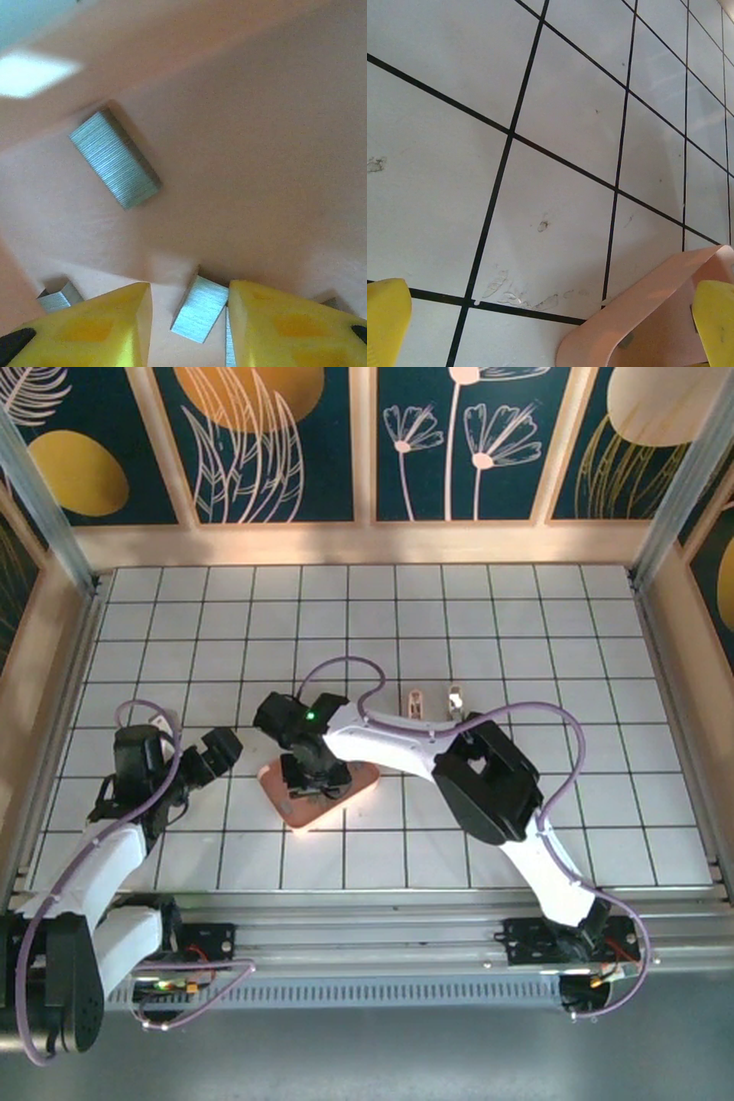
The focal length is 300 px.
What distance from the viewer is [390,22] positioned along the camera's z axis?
0.156 m

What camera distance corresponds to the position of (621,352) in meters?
0.208

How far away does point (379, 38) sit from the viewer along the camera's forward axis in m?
0.150

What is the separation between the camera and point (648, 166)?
0.901 feet

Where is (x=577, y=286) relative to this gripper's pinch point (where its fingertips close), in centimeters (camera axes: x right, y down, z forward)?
(1.7, 3.3, 10.4)

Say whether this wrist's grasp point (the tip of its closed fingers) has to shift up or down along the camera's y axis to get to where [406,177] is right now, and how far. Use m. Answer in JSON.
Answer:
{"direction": "up", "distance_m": 0.038}

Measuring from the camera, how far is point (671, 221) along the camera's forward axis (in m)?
0.281

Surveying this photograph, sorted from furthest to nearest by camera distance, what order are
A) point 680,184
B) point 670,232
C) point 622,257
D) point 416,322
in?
point 680,184 > point 670,232 > point 622,257 > point 416,322

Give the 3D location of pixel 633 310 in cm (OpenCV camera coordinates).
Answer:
(5.0, 7.6, 18.0)

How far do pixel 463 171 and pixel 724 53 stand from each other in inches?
18.44

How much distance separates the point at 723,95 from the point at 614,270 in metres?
0.338

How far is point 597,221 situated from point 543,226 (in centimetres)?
4.9

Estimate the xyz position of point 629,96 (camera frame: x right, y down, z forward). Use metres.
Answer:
(0.073, -0.080, 0.278)

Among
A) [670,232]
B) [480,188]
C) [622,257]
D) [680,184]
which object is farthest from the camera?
[680,184]

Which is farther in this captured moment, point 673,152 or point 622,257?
point 673,152

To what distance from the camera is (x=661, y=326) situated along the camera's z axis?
0.789ft

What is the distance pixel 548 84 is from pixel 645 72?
0.447ft

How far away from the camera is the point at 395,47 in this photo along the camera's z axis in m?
0.155

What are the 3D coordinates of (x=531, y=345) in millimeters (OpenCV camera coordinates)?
(-11, 92, 169)

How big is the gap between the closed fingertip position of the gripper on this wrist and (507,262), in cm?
8.2

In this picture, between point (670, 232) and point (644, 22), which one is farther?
point (644, 22)

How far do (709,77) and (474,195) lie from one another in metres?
0.376

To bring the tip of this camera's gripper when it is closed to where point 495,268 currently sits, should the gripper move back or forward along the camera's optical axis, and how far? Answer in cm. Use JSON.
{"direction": "forward", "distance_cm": 7.2}

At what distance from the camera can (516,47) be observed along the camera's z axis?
20.5 centimetres

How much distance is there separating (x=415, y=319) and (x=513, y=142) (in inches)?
4.31

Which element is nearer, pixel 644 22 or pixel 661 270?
pixel 661 270

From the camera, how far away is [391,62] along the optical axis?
0.152m
